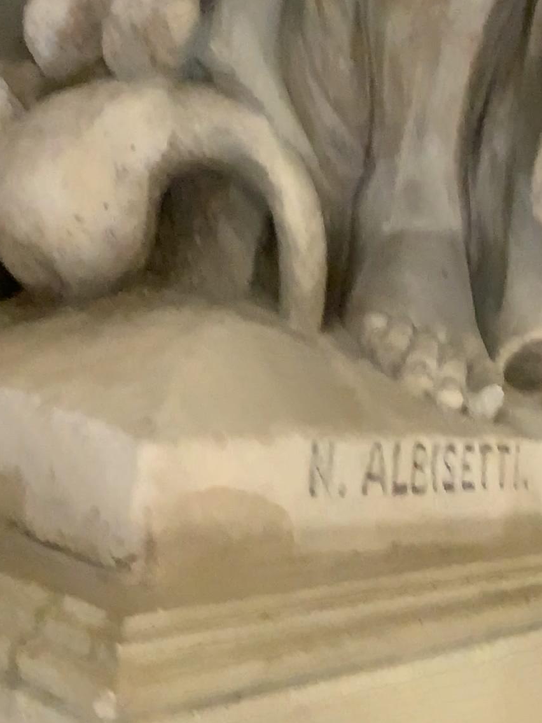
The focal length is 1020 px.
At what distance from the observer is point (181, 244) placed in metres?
1.48

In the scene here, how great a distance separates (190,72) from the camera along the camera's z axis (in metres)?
1.37

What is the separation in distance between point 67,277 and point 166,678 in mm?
665

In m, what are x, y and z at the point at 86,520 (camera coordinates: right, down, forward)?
(-0.17, 0.15, 0.97)

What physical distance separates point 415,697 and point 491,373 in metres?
0.47

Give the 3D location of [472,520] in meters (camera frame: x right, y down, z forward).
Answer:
(0.25, 0.19, 1.26)

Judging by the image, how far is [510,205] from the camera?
1.40 meters

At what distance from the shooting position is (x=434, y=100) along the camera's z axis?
138 centimetres

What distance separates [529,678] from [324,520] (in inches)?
13.0

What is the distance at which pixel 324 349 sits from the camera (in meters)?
1.33

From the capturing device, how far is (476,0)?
1275mm

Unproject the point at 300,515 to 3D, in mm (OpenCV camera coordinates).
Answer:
(31, 157, 1058)

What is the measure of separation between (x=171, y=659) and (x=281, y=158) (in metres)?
0.71

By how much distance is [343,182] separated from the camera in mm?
1566

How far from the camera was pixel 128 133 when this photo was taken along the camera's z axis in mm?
1321

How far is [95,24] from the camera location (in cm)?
135
